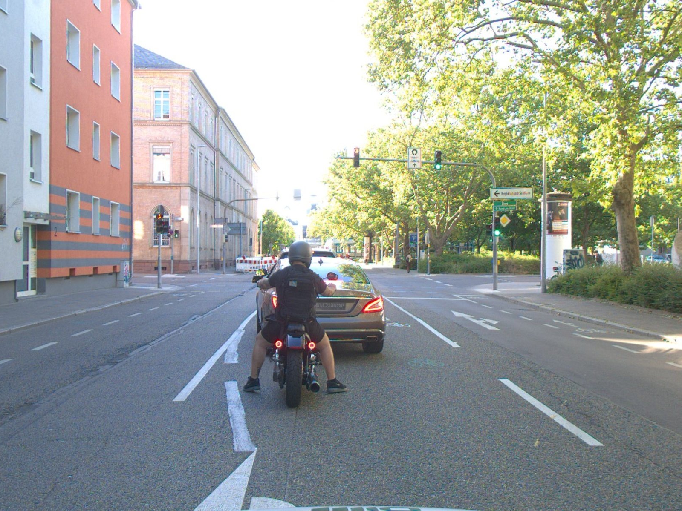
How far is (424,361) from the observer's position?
9922 mm

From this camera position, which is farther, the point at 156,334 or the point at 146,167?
the point at 146,167

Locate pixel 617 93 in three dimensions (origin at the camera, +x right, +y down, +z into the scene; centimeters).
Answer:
(727, -407, 1817)

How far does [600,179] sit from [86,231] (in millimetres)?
17857

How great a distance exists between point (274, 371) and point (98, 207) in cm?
2189

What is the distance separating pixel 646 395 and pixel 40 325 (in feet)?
40.8

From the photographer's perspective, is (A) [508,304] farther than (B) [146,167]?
No

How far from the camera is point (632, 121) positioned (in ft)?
69.3

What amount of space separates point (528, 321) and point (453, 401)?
992cm

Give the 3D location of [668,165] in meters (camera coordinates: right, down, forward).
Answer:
(10.37, -2.72, 21.99)

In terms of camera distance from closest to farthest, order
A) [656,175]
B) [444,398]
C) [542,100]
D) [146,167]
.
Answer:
1. [444,398]
2. [542,100]
3. [656,175]
4. [146,167]

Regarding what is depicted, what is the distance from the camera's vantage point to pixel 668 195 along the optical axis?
71.4ft

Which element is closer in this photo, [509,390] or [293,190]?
[509,390]

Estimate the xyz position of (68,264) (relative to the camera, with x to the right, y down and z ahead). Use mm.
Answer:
(-9204, 293, 23130)

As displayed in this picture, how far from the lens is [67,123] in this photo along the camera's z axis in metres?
23.0

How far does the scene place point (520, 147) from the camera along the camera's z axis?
2024 inches

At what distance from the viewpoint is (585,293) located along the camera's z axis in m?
23.1

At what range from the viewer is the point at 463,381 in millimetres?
8449

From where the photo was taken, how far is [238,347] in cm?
1130

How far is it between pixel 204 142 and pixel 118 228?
26.3 m

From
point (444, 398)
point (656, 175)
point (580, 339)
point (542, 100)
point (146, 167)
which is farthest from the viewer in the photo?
point (146, 167)

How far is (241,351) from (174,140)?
130 ft

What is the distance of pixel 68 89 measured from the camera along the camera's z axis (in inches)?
910
